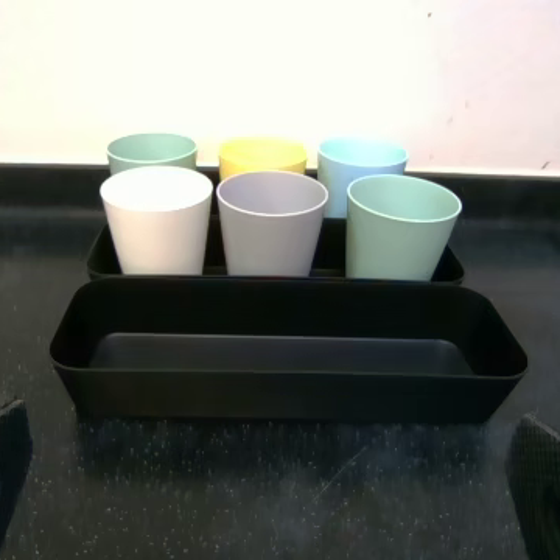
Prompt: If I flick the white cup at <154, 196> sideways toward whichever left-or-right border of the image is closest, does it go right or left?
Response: left

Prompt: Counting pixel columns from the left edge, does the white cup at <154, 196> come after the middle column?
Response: no

